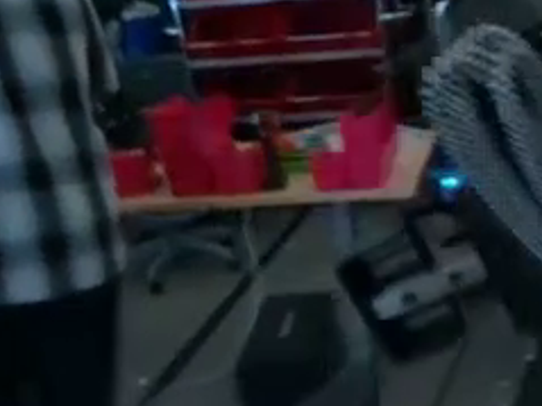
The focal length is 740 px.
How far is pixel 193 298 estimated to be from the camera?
3810 mm

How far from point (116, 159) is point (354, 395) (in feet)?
8.130

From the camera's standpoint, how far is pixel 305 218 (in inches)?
189.30

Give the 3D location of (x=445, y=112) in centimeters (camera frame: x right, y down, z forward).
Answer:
(6.1, -3.2, 25.7)

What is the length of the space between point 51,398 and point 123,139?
47.33 inches

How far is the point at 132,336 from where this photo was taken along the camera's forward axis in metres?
3.473

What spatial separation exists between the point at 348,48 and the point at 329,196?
2.606 metres

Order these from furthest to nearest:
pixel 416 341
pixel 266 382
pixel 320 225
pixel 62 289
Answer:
1. pixel 320 225
2. pixel 266 382
3. pixel 62 289
4. pixel 416 341

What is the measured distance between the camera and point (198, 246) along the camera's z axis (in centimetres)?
427.1

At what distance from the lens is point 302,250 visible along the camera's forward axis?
424.2 cm

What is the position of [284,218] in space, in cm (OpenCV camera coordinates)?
(10.1, 10.6, 481.9)

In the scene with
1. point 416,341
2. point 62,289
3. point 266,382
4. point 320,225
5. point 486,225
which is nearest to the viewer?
point 486,225

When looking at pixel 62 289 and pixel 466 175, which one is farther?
pixel 62 289

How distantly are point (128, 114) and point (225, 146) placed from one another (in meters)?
0.715

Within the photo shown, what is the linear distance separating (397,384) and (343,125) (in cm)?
103.0

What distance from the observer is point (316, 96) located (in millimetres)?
4820

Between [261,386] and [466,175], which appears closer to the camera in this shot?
[466,175]

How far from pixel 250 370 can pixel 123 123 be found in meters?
1.013

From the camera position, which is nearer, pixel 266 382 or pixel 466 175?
pixel 466 175

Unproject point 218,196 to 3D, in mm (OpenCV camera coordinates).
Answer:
(-147, -16, 2356)

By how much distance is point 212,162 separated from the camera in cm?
234.8

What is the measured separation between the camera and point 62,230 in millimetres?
1635

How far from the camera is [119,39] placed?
189.22 inches
